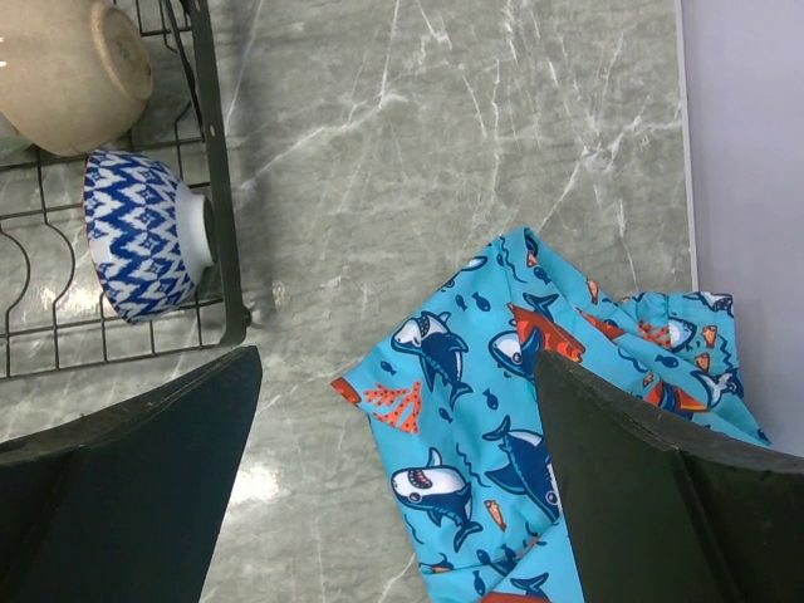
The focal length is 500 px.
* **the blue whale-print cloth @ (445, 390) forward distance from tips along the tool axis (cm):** 10.6
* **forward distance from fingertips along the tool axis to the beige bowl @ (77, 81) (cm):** 21.4
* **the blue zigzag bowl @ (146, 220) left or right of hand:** left
